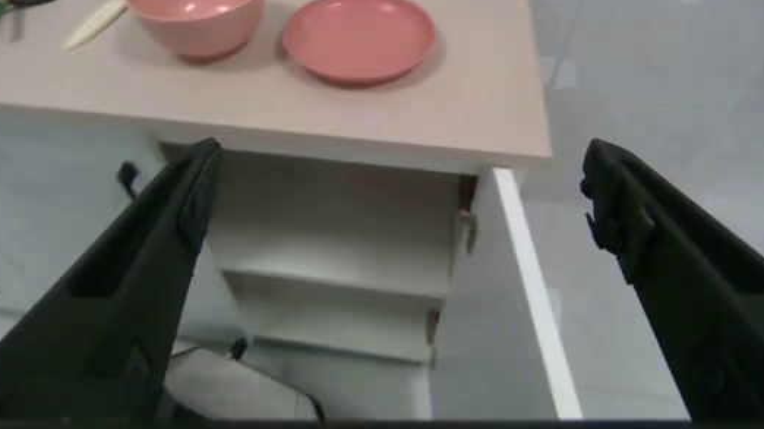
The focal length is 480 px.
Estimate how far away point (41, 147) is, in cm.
58.1
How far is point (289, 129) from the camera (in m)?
0.445
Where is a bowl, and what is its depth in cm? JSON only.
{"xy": [196, 2], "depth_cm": 55.1}
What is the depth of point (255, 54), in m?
0.505
